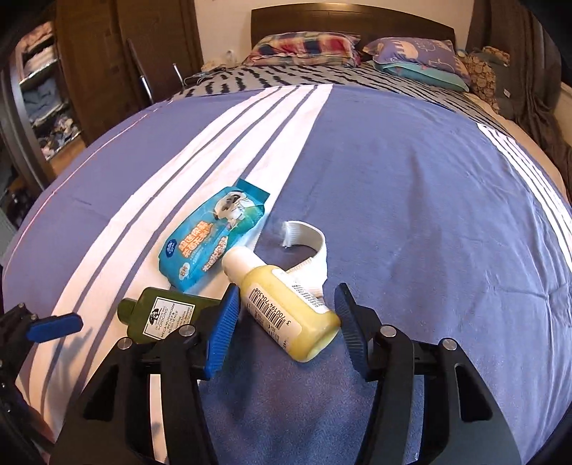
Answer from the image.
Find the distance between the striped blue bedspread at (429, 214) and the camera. Roughly 17.0 centimeters.
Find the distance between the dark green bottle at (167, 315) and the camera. Roughly 10.6 centimeters.
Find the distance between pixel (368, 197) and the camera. Roughly 18.9 centimeters.
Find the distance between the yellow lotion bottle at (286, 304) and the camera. Roughly 10.1 centimeters.
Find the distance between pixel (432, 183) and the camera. Roughly 20.1 centimeters.
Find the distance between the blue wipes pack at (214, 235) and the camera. Roughly 14.2 centimeters.
